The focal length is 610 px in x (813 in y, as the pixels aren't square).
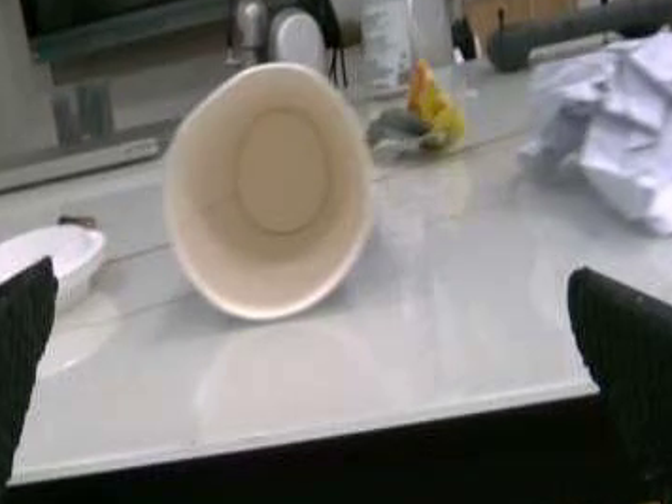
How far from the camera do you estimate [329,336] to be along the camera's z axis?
0.882 ft

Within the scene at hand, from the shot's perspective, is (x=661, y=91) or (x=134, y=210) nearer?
(x=661, y=91)

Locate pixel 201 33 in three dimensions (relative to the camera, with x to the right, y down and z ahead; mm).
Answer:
(-552, -669, 2454)

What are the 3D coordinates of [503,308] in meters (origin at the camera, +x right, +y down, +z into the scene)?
(0.069, 0.018, 0.269)

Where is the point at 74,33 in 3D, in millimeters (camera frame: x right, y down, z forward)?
(-1023, -646, 2290)

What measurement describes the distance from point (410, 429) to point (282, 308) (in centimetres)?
9.1

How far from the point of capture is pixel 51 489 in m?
0.209

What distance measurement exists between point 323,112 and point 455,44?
2.994ft

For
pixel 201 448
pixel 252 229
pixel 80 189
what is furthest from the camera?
pixel 80 189

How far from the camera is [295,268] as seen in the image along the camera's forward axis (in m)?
0.292

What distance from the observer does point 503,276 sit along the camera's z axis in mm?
296

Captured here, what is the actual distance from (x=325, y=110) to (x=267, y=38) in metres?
0.849

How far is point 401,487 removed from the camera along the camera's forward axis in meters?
0.220

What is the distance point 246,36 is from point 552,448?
950 millimetres

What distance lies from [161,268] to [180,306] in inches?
2.50

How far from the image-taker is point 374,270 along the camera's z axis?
322 mm

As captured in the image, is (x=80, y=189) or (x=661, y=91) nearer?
(x=661, y=91)

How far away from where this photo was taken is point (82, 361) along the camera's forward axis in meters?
0.281

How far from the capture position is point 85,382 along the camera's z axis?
263 mm

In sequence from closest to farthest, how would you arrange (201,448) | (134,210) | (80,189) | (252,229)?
(201,448)
(252,229)
(134,210)
(80,189)

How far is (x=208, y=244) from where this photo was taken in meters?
0.287

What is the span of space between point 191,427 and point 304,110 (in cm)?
11.9

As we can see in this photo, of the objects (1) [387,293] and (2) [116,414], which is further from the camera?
(1) [387,293]
